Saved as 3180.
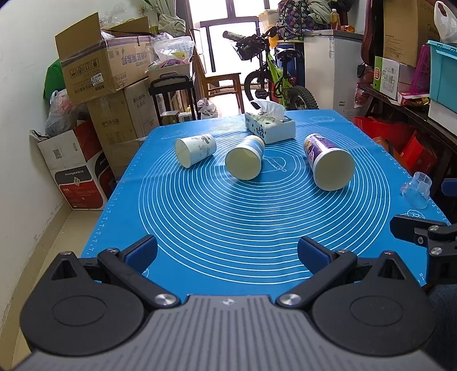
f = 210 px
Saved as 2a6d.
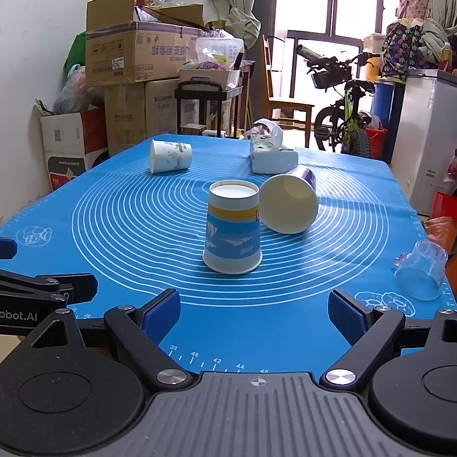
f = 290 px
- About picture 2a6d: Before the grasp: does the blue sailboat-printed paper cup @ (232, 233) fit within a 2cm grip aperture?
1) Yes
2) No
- 2)
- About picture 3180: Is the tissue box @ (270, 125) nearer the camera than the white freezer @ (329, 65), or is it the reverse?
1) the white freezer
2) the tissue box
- 2)
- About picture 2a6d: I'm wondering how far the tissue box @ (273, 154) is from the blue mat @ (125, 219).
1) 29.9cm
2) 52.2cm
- 1)
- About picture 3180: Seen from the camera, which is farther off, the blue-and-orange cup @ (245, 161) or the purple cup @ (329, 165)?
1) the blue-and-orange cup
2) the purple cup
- 1)
